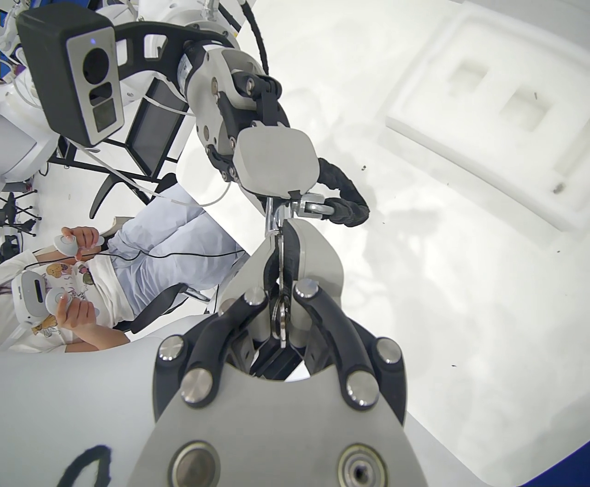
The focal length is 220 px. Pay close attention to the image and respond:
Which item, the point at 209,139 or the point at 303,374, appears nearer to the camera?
the point at 209,139

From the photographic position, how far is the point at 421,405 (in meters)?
0.353

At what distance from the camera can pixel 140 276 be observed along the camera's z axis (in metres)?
0.712

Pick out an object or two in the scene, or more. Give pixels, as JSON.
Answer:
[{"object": "key", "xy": [280, 276]}]

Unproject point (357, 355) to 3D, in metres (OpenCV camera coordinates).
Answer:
(0.020, 0.035, 0.063)

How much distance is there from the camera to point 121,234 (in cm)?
78.0

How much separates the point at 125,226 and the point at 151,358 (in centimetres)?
61.5

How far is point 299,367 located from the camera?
2.389ft

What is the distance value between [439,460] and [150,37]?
67.0cm

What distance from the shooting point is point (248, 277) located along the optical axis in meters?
0.096

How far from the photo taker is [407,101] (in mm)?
332

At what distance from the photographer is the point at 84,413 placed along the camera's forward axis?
22.5 centimetres

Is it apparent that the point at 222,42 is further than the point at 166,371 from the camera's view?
Yes

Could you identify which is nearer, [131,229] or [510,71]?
[510,71]

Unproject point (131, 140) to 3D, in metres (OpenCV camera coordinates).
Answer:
(-0.821, -0.487, 1.117)

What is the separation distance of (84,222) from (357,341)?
3.069 metres

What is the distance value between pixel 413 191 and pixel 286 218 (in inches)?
12.82

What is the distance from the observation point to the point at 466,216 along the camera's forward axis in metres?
0.329
